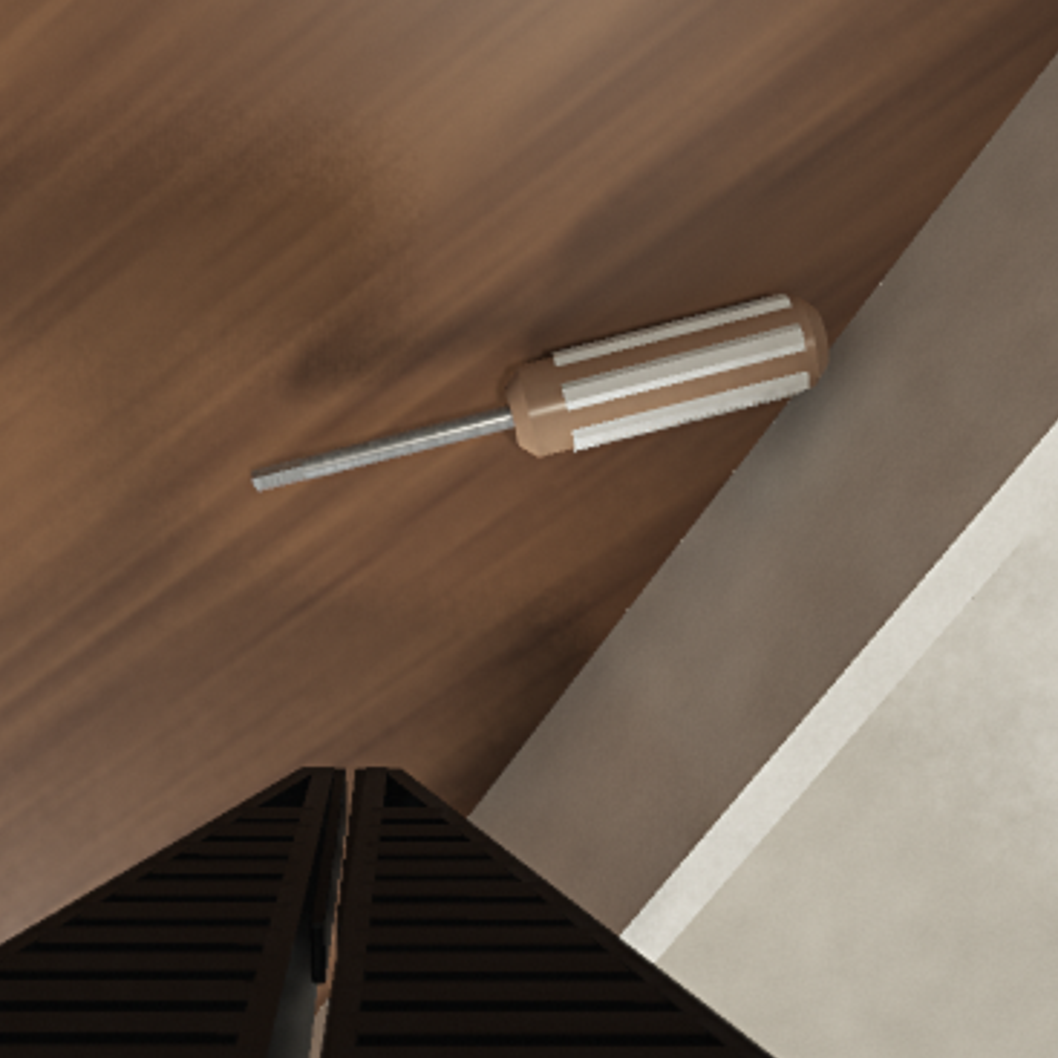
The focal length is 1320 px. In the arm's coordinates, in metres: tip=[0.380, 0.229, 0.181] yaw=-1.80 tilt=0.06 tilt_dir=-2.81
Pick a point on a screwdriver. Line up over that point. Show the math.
Screwdriver: at (621, 387)
Going straight down, the gripper lands at: (369, 471)
Offset right in the image ≈ 0.046 m
Offset up in the image ≈ 0.022 m
Image right, in the arm's axes = (cos(yaw), sin(yaw)) = (cos(-1.80), sin(-1.80)) = (-0.227, -0.974)
Image up, in the arm's axes = (-sin(yaw), cos(yaw)) = (0.974, -0.227)
Move = offset right × image right + offset up × image up = 0.046 × (-0.227, -0.974) + 0.022 × (0.974, -0.227) = (0.011, -0.050) m
Target = tip + move = (0.380, 0.229) + (0.011, -0.050) = (0.391, 0.179) m
Length of the move = √(0.011² + (-0.050)²) = 0.051 m
Lined up already (within 0.02 m)? 0.051 ≥ 0.02, so no
